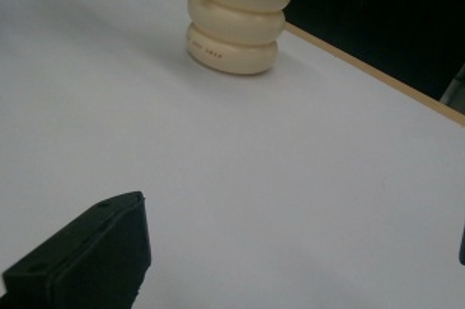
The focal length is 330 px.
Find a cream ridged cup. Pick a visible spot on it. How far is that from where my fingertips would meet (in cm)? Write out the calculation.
Where the fingertips would meet: at (301, 199), depth ≈ 11.2 cm
Cream ridged cup: at (234, 29), depth ≈ 31.7 cm
Forward = object depth - fingertip depth = 31.7 - 11.2 = 20.5 cm
Right of the fingertips ≈ -4.8 cm
Down from the fingertips ≈ -15.3 cm
Distance = √(forward² + right² + down²) = √(20.5² + (-4.8)² + (-15.3)²) = 26.0 cm
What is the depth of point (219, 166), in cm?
23.9
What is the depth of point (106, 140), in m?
0.230
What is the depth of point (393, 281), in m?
0.200
